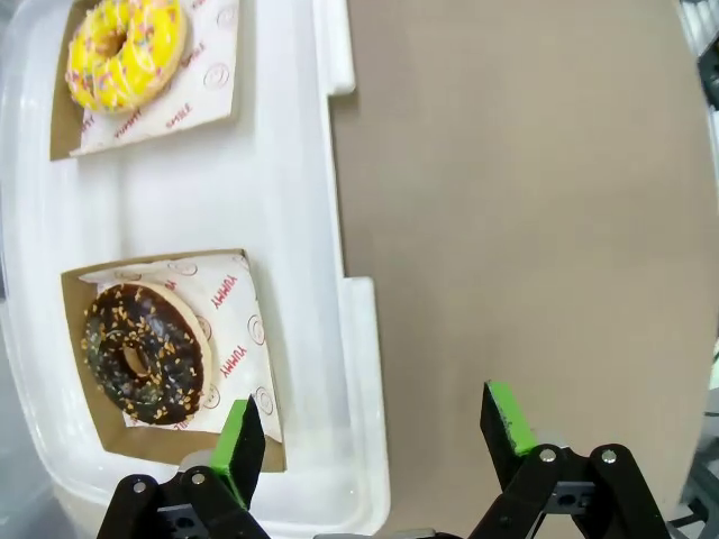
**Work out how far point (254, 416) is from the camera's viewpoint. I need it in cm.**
13.3 cm

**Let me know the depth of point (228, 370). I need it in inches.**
9.5 in

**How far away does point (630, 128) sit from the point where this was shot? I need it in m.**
0.205 m

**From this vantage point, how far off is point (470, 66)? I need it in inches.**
8.3 in

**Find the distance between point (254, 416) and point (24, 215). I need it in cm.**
28.2 cm

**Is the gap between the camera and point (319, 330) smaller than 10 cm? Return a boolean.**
False

